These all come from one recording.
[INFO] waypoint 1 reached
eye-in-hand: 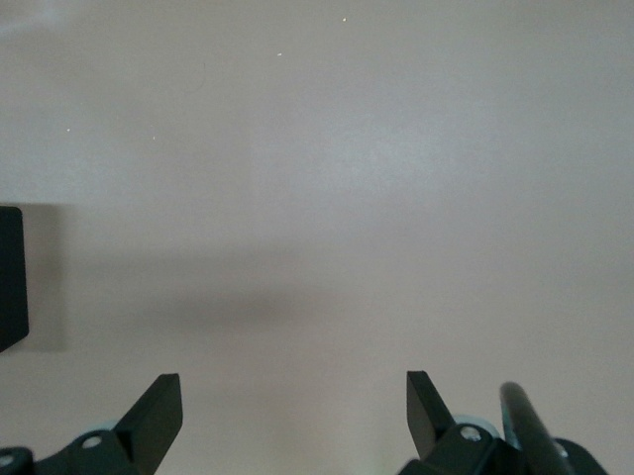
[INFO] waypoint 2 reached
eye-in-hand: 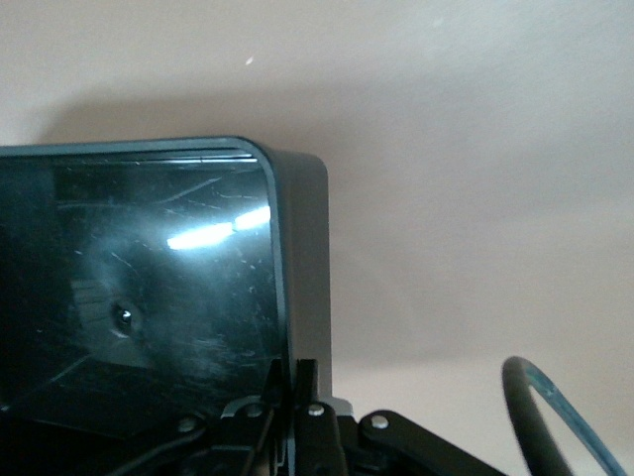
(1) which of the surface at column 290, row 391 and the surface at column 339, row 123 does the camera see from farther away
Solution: The surface at column 339, row 123.
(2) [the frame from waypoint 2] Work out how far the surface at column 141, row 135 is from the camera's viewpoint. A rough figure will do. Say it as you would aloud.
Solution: Three hundred thirteen millimetres.
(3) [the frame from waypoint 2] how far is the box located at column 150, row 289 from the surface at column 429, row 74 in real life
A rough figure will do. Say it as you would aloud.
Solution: Two hundred forty-six millimetres.
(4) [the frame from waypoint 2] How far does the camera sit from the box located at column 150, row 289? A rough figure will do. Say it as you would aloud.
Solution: Two hundred fifty-six millimetres.
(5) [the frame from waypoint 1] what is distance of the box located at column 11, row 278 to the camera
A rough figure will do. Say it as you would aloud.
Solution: Six hundred eleven millimetres.
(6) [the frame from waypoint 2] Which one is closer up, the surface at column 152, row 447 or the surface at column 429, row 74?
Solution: The surface at column 152, row 447.
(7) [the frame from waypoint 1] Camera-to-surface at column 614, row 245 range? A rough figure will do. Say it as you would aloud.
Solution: Six hundred twenty-seven millimetres.
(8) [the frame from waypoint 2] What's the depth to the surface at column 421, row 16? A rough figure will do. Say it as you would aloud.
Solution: Two hundred sixty-one millimetres.
